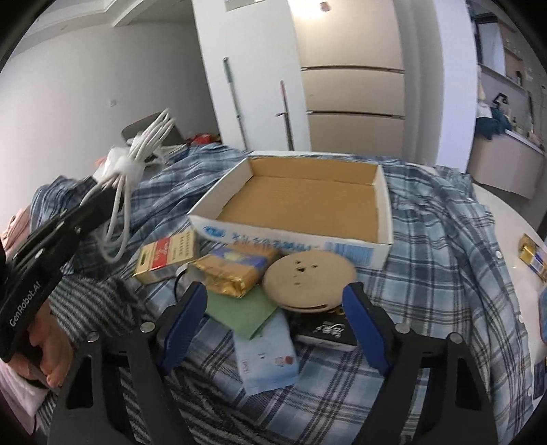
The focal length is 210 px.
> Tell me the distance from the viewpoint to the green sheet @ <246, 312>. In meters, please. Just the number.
0.156
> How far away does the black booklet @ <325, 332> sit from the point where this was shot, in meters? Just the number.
0.143
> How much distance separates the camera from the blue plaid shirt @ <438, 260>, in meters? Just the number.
0.188
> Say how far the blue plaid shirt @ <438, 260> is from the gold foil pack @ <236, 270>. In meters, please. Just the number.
0.225
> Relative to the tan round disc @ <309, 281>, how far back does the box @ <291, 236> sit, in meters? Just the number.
0.047
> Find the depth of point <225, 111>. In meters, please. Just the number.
1.619
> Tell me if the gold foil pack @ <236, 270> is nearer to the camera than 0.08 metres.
nope
